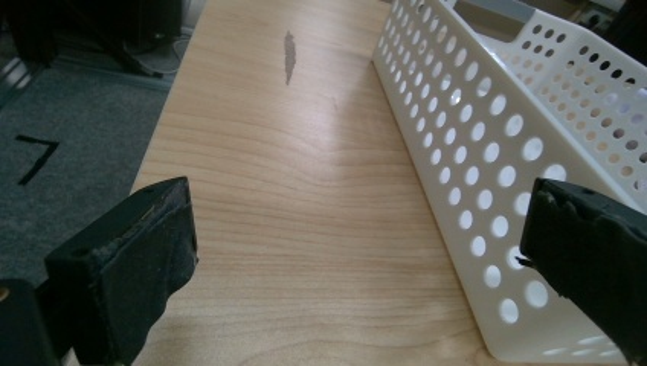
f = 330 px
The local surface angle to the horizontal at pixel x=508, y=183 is 84°.
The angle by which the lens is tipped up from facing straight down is 47°.
